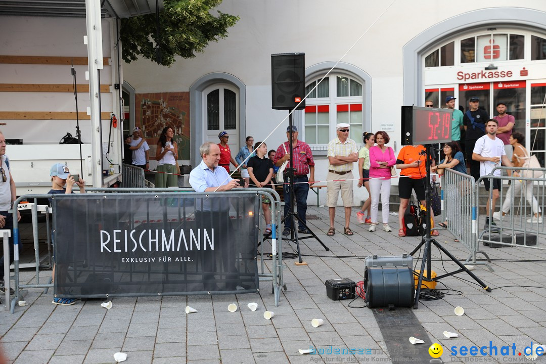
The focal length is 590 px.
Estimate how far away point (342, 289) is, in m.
6.422
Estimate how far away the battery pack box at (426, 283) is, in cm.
671.5
